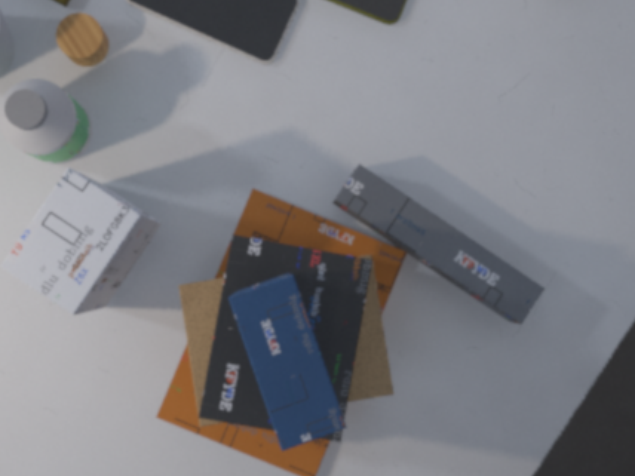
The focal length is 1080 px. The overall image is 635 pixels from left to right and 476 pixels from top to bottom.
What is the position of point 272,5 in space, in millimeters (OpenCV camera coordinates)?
(-40, -206, 952)

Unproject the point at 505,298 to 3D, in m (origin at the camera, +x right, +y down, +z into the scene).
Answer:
(0.158, 0.051, 0.915)

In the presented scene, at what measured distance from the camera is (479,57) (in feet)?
3.175

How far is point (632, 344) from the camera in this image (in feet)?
4.230

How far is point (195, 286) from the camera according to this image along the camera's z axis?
0.842 metres

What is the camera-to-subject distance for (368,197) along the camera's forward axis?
0.912 m

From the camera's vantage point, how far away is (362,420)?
0.954 m

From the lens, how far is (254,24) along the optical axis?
95.1cm

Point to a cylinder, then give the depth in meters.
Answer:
[82,39], 0.911 meters

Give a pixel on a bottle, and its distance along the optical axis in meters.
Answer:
[43, 122], 0.832 meters

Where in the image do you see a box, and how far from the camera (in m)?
(287, 361), 0.632 m

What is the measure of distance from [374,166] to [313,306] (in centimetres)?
19.3

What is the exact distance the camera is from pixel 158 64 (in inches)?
37.57

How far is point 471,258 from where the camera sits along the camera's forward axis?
0.915m
